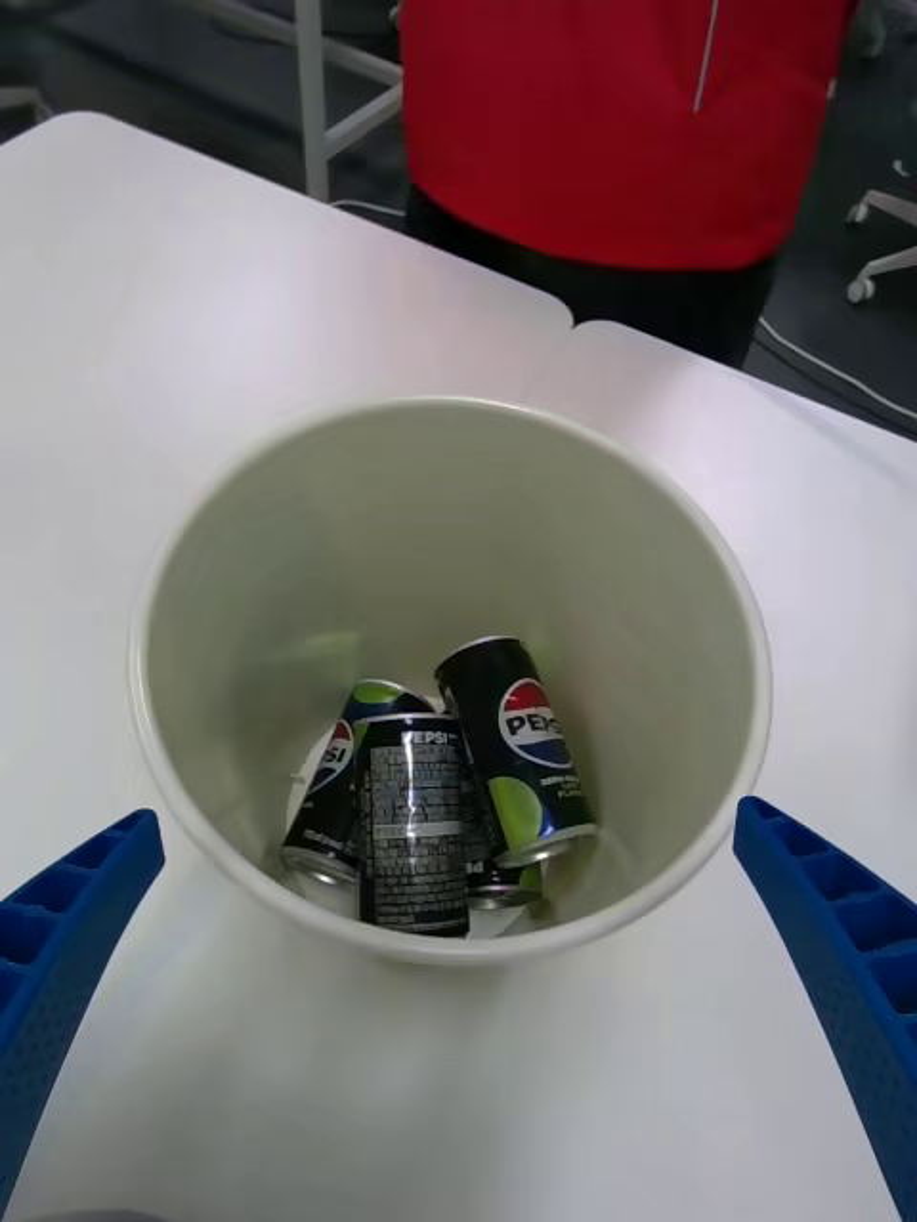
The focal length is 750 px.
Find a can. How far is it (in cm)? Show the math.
Pixel: (533, 791)
Opposite edges: (472, 641), (550, 857)
Apparent size = √((550 - 472)² + (857 - 641)²) = 230 px
True size ≈ 10.9 cm
Depth = focal length · true size / apparent size = 750 · 10.9 / 230 = 35.5 cm
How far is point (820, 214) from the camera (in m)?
2.36
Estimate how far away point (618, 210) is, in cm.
67.1
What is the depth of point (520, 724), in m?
0.35
